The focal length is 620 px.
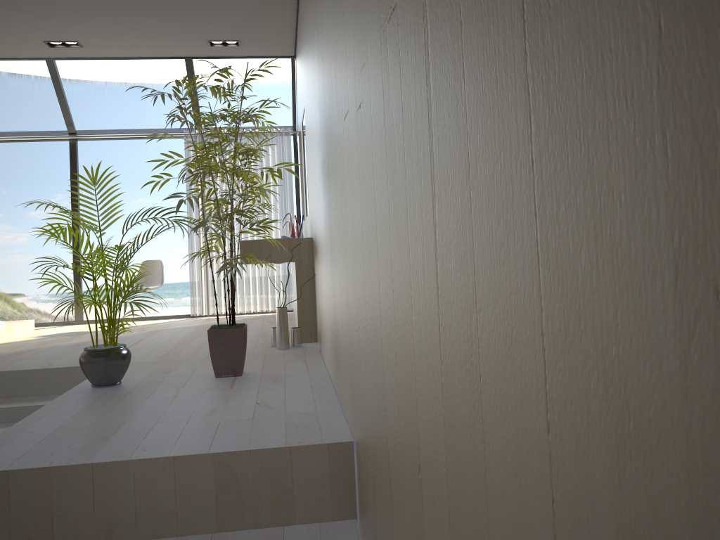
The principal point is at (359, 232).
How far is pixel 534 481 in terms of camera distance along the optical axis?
57cm

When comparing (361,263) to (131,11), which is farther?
(131,11)

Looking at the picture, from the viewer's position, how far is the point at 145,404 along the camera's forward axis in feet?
9.29

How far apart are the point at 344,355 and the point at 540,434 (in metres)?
1.91

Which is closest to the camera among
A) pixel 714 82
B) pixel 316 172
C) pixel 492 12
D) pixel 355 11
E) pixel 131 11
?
pixel 714 82

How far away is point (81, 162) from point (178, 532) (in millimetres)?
15977

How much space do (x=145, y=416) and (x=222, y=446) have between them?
64 centimetres

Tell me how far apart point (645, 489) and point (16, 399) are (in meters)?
4.31

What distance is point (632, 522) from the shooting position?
405 mm

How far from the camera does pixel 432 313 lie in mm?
936

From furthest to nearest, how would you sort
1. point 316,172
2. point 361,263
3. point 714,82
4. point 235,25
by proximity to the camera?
point 235,25, point 316,172, point 361,263, point 714,82

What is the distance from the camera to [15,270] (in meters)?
15.3

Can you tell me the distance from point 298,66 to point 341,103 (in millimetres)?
4014

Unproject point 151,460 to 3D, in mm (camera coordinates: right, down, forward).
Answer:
(-688, 751, 2054)

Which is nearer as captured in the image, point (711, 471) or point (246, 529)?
point (711, 471)

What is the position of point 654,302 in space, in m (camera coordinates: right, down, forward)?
(0.18, 0.04, 0.37)

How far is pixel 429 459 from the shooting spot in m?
1.00

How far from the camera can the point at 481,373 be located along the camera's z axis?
709 millimetres

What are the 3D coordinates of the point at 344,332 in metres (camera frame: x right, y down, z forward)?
(-0.06, 0.38, 2.38)

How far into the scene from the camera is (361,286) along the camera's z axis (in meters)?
1.78

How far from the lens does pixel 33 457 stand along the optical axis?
212 centimetres

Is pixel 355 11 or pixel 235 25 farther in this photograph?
pixel 235 25

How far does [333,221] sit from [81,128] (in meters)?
15.7
